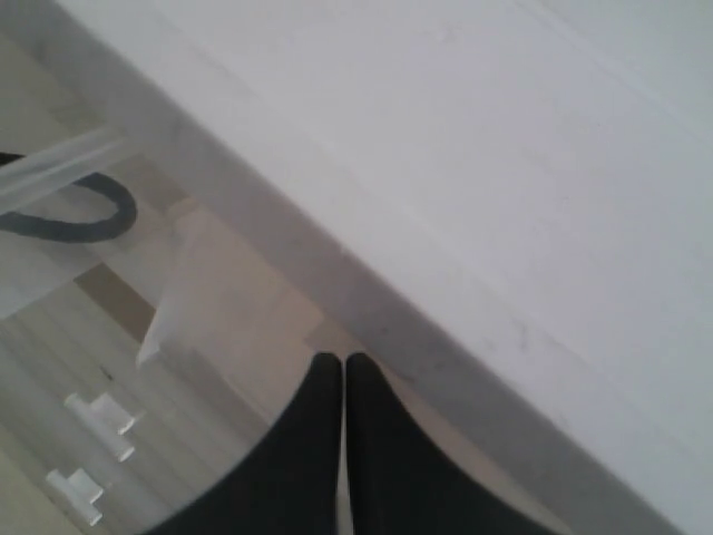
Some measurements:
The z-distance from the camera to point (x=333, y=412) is 3.5 in.
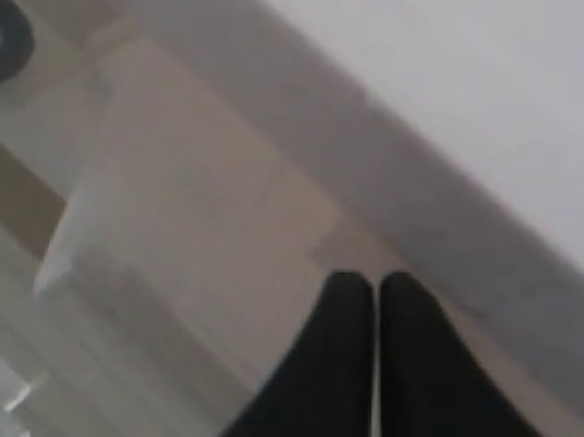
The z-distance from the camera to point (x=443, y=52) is 3.9 in.
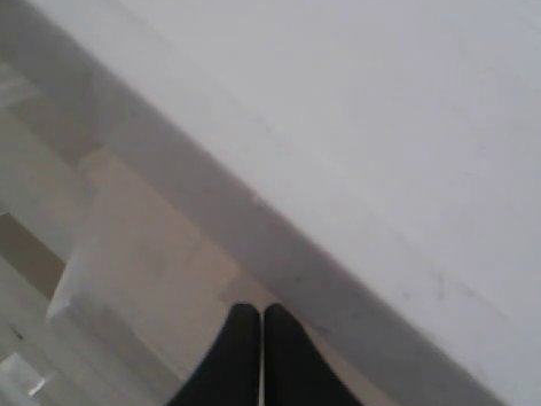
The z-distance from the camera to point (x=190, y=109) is 3.9 in.
